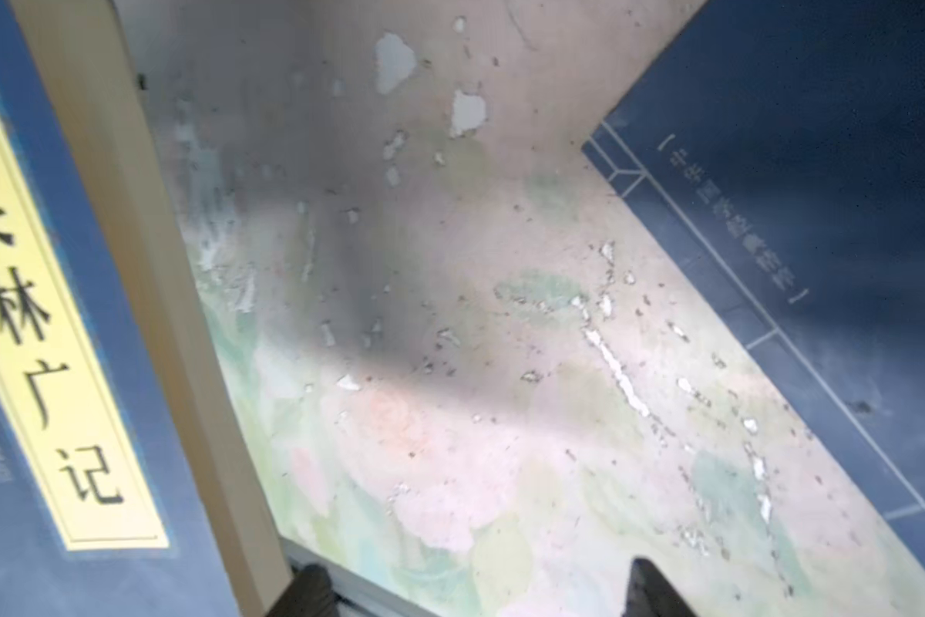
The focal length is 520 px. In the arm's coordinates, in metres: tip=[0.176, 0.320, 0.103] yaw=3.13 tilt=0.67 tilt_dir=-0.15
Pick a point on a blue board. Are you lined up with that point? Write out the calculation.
Blue board: pixel (845, 151)
Spot straight below the gripper: (644, 371)
Error right in the picture ≈ 0.037 m
Error up in the picture ≈ 0.067 m
Picture right, in the arm's axes = (cos(yaw), sin(yaw)) = (cos(3.13), sin(3.13)) = (-1.000, 0.012)
Picture up, in the arm's axes = (-sin(yaw), cos(yaw)) = (-0.012, -1.000)
Move = error right × picture right + error up × picture up = 0.037 × (-1.000, 0.012) + 0.067 × (-0.012, -1.000) = (-0.038, -0.067) m
Goal = tip + move = (0.176, 0.320) + (-0.038, -0.067) = (0.138, 0.253) m
Distance to move = √((-0.038)² + (-0.067)²) = 0.077 m
Lined up (within 0.02 m)? 0.077 ≥ 0.02, so no
